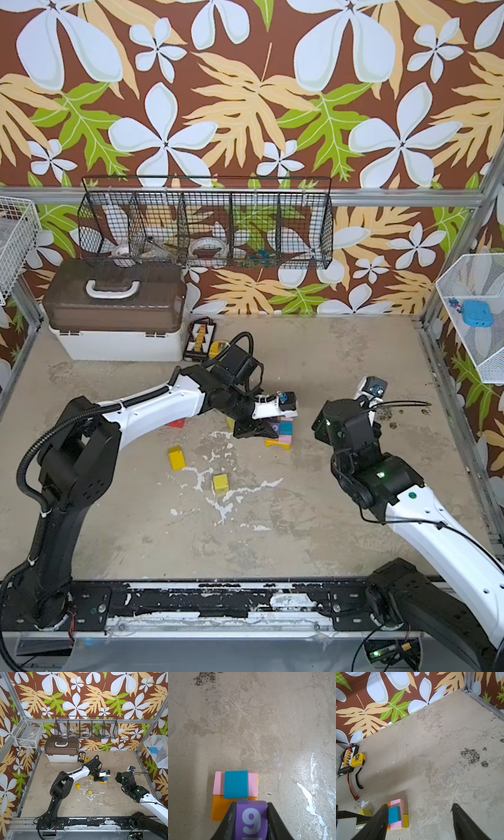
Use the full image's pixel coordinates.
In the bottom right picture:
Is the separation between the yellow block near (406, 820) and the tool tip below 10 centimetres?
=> No
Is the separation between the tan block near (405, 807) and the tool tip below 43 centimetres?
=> Yes
